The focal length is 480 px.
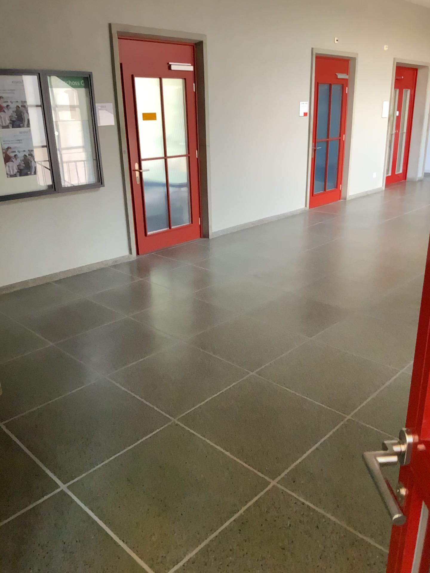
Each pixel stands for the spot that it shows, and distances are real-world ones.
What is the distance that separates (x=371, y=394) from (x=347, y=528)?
101cm

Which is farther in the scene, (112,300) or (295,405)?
(112,300)

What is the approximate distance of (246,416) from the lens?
264 centimetres

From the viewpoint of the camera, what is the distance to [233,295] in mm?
4383

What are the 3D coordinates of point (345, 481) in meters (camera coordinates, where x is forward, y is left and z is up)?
(2.16, -0.59, -0.91)

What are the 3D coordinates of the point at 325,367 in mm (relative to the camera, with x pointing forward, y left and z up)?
(3137, -728, -572)

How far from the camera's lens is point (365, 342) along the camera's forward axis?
3.44 metres

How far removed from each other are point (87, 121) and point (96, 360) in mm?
2706

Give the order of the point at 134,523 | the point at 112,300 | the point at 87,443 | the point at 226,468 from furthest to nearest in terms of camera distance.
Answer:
the point at 112,300
the point at 87,443
the point at 226,468
the point at 134,523

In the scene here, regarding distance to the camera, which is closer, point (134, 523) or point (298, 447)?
point (134, 523)

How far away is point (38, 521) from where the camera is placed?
1.99m

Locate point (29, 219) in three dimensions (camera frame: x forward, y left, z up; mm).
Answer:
(4672, 1813, 597)

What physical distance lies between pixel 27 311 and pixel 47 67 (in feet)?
7.48

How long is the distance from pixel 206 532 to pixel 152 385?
45.8 inches

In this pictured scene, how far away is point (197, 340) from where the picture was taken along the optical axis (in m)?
3.55

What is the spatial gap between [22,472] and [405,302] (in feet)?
10.7

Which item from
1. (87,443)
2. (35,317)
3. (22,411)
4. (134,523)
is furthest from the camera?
(35,317)

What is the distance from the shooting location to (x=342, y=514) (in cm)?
199

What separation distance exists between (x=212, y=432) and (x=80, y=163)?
3381 millimetres

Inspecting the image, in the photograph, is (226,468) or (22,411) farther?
(22,411)

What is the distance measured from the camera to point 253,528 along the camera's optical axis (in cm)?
194

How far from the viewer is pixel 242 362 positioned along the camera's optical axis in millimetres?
3221

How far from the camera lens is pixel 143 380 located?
9.91 feet
